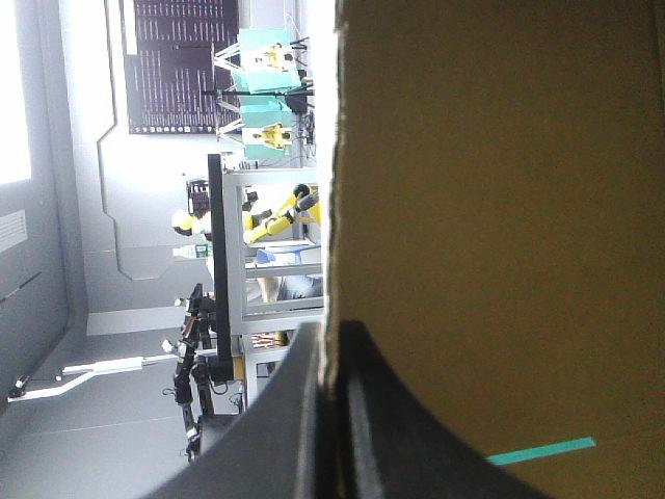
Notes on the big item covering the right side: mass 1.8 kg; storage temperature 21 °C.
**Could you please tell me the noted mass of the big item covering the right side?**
Its noted mass is 1.8 kg.

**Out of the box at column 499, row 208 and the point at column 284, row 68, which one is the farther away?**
point at column 284, row 68

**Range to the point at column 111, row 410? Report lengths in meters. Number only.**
3.5

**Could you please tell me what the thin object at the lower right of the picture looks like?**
It looks like a narrow teal strip lying at a slight slant.

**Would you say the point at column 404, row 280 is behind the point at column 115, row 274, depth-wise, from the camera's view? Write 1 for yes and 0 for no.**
0

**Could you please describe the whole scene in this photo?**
A large, plain brown surface fills the right side of the view, with blurry dark gripper parts near the bottom centre. On the left, turned on its side, is a workspace with pale walls, a metal shelf or frame, and yellow-and-black robotic equipment. Teal areas can be seen near the top and in a thin strip at the lower right.

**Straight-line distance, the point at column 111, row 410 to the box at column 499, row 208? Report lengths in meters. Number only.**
3.9

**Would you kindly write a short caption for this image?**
A sideways view of a robotics workspace, partly hidden by a close-up surface.

